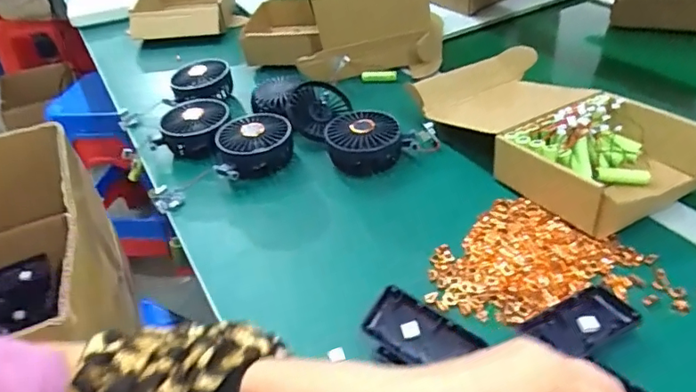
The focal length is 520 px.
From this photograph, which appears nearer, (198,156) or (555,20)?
(198,156)

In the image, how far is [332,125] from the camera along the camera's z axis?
604mm

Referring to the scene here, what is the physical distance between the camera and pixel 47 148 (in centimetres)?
62.6

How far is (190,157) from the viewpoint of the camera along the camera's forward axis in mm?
664

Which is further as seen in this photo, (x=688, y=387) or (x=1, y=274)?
(x=1, y=274)

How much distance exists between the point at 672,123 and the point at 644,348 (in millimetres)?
287

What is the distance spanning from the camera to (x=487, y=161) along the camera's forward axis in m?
0.56

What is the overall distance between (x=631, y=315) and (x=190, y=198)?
1.474 ft

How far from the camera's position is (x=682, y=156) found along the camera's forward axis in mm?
562

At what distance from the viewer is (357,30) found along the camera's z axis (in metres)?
0.82

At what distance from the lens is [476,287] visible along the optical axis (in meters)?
0.45

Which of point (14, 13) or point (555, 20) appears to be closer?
point (555, 20)

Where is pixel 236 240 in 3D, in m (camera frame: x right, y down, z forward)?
(-0.114, 0.046, 0.535)

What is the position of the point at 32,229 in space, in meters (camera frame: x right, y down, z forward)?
(-0.411, 0.044, 0.682)

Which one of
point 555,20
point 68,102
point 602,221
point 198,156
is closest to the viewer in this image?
point 602,221

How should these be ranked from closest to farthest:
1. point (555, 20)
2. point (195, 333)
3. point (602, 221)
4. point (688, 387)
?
point (195, 333) → point (688, 387) → point (602, 221) → point (555, 20)

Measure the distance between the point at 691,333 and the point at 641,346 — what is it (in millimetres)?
43

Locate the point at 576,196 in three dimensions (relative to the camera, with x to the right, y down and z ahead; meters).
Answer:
(0.247, 0.001, 0.562)

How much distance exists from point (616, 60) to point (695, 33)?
0.375 ft

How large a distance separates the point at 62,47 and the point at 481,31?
1.85 metres

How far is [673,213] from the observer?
1.568 feet

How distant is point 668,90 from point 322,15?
57.3cm

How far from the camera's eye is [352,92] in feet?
2.56
